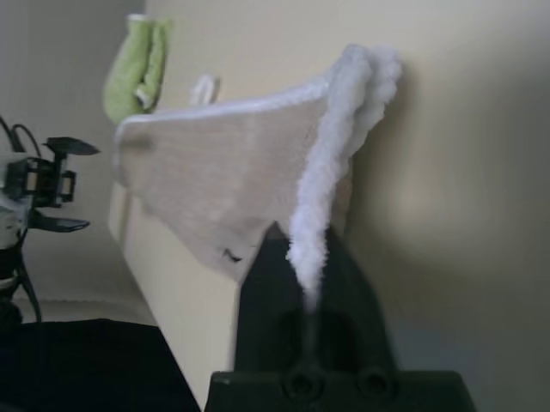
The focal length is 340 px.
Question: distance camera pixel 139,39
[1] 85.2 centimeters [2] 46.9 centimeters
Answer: [2]

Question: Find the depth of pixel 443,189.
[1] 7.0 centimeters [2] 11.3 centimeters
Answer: [2]

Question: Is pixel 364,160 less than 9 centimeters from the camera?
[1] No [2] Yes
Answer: [1]

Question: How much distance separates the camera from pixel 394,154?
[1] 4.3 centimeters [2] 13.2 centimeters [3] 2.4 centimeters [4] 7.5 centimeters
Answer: [2]

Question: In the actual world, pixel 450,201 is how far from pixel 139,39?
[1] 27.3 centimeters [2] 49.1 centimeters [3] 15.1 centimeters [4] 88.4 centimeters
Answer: [2]

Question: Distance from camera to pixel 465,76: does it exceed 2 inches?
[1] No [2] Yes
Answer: [2]

